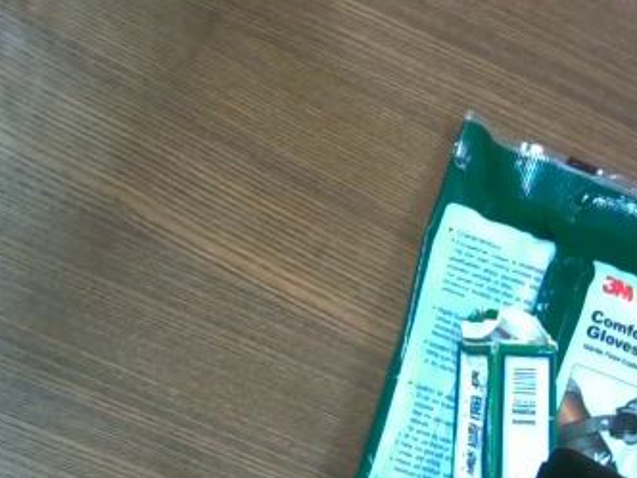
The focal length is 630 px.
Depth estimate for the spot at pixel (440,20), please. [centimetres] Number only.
30.5
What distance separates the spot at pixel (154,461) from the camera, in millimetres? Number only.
248
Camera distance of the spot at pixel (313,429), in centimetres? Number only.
26.7
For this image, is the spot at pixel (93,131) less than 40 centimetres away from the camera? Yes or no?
yes
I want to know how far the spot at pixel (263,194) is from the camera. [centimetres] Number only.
27.3
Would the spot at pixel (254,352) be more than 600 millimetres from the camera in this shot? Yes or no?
no
